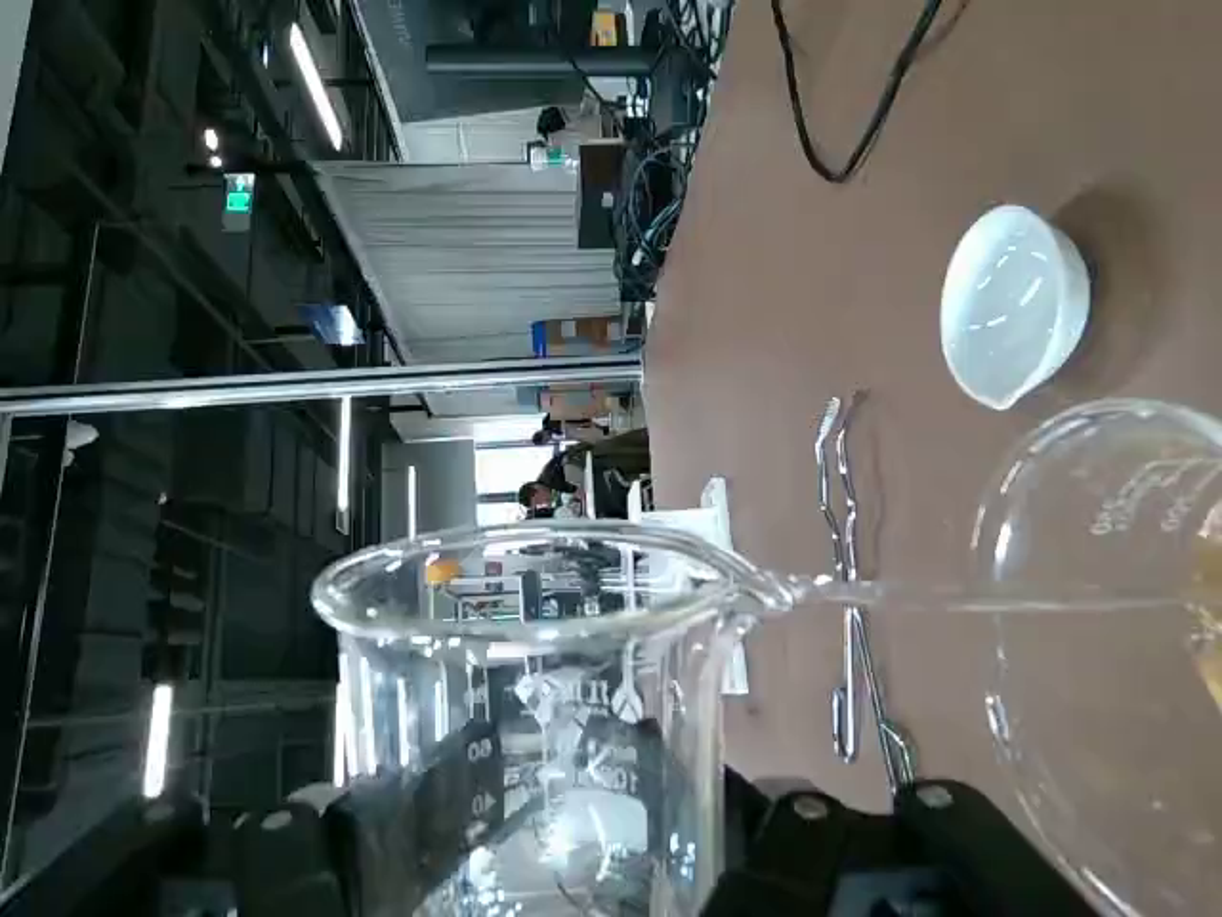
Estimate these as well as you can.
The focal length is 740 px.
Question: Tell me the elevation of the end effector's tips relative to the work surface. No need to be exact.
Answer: The fingertips are 178 millimetres off the work surface.

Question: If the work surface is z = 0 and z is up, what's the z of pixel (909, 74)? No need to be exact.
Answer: Pixel (909, 74) is 0 millimetres above the work surface.

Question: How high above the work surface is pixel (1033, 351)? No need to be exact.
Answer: Pixel (1033, 351) is 20 millimetres above the work surface.

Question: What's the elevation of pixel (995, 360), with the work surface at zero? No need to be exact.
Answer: Pixel (995, 360) is 22 millimetres above the work surface.

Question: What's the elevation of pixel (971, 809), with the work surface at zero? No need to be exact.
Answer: Measured up from the work surface, pixel (971, 809) is at 129 millimetres.

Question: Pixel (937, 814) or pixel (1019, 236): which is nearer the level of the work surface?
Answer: Of pixel (937, 814) and pixel (1019, 236), pixel (1019, 236) is lower.

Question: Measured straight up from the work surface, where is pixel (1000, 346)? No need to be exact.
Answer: Measured up from the work surface, pixel (1000, 346) is at 21 millimetres.

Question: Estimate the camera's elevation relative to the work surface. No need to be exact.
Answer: The lens's height over the work surface is 181 millimetres.

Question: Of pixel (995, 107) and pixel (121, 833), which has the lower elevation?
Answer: The one that's lower is pixel (995, 107).

